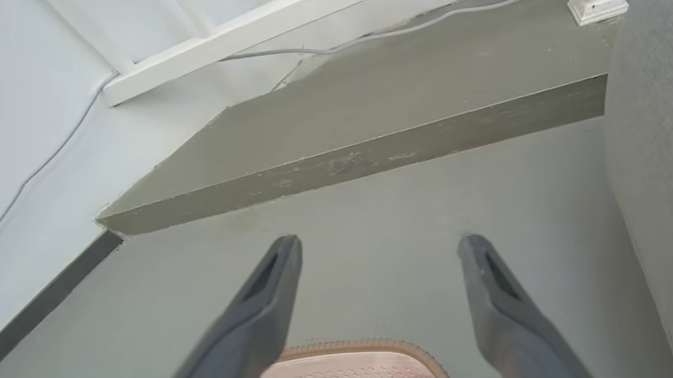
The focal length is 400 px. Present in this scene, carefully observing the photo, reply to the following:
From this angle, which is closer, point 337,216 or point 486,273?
point 486,273

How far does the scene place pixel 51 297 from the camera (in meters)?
0.883

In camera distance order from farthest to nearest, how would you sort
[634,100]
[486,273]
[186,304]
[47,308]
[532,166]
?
[47,308] > [186,304] > [532,166] > [634,100] > [486,273]

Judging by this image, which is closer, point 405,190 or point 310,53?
point 405,190

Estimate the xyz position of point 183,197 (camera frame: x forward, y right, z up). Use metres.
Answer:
(0.793, -0.293, -0.019)

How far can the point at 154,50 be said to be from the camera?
810 mm

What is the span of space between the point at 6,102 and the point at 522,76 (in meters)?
0.846

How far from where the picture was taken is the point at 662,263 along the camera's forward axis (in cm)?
25.9

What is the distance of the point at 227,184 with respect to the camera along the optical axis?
751 mm

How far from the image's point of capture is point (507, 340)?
7.4 cm

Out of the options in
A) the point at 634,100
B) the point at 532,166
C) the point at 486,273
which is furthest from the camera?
the point at 532,166

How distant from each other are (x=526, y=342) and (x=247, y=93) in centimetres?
93.2

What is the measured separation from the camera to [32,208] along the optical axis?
0.803 m

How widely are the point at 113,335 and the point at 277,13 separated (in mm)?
633

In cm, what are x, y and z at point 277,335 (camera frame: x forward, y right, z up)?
(8.5, -1.3, -3.2)

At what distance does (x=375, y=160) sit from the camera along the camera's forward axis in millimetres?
659

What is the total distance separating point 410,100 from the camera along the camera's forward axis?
2.120ft

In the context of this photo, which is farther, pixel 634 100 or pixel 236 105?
pixel 236 105

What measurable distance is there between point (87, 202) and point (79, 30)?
0.342 metres

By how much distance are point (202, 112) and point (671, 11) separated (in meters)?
0.852

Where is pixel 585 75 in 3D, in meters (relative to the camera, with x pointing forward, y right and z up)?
(0.512, 0.328, 0.150)

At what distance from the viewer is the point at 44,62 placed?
0.727 m

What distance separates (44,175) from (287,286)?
89.1 cm
